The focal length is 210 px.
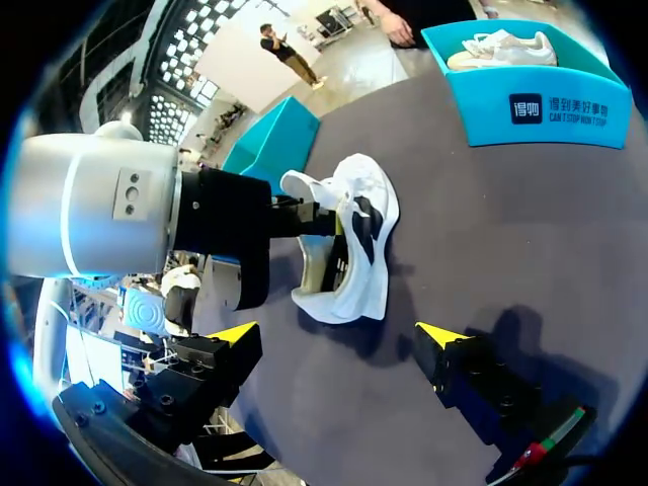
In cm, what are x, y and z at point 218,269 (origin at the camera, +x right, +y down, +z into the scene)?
(-11.2, 1.9, 17.6)

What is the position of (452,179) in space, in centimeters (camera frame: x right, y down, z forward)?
(17.4, -10.6, 28.0)

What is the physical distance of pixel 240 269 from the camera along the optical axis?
0.149 metres

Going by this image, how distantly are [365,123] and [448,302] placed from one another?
0.450 meters

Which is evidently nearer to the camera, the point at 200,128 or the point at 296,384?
the point at 296,384

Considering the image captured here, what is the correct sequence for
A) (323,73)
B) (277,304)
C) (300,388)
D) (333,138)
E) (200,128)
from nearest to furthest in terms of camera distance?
(300,388) → (277,304) → (333,138) → (323,73) → (200,128)

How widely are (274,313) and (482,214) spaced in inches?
16.49

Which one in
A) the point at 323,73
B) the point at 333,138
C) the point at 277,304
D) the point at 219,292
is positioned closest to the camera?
the point at 219,292

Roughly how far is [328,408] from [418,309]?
215mm

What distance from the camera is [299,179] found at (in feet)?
0.780

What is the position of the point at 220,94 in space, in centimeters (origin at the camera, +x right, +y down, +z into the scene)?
(-366.8, -479.9, 455.0)

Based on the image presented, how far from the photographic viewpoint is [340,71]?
9.459 feet

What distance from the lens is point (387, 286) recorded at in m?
0.288

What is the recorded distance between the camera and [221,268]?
0.171 m

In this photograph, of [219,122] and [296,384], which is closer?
[296,384]

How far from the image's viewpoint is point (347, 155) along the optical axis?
0.452 metres

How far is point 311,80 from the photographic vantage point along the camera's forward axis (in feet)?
10.027

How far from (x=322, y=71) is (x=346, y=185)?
16.438ft

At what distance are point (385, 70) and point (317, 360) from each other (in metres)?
3.174

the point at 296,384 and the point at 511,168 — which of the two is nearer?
the point at 511,168

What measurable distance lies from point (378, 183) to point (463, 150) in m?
0.161

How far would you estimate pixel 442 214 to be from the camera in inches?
10.83

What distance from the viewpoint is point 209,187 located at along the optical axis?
12.6 centimetres
